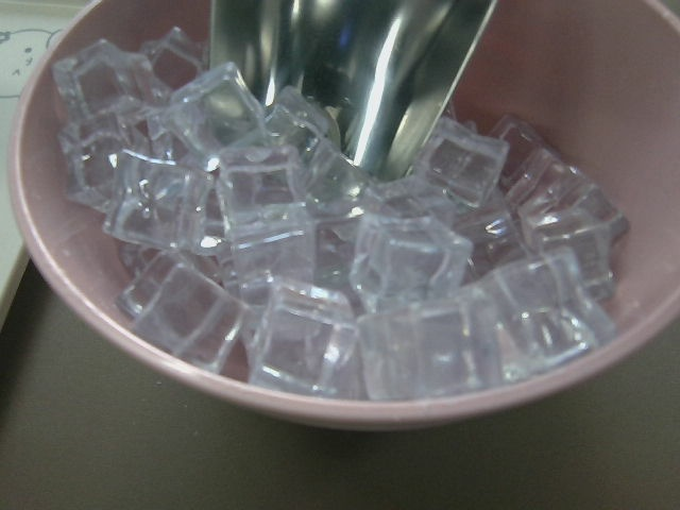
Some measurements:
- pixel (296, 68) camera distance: 184 mm
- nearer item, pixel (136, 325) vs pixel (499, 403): pixel (499, 403)
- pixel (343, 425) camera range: 111 mm
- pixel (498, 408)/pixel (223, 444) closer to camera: pixel (498, 408)
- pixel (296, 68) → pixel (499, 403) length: 141 mm
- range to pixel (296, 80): 185 mm
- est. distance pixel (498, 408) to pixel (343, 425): 35 mm
